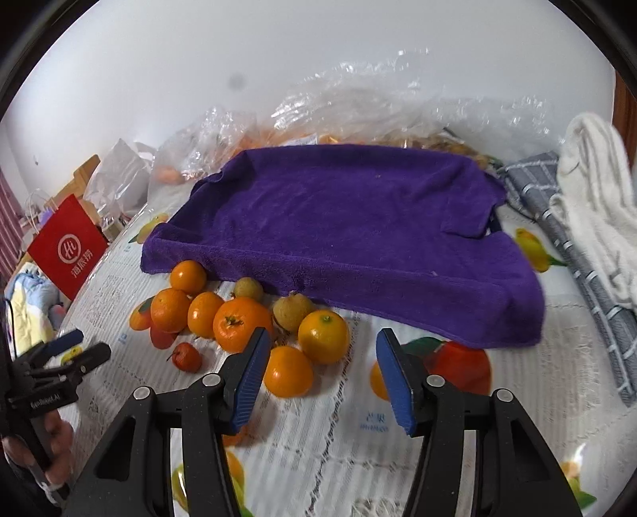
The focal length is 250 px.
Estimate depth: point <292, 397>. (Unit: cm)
12.9 centimetres

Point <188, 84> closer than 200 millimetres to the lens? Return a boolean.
false

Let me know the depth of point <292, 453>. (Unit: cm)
11.6 centimetres

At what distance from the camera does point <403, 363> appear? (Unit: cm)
8.3 centimetres

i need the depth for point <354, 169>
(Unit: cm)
29.5 centimetres

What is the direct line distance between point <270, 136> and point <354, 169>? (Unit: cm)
14.4 centimetres

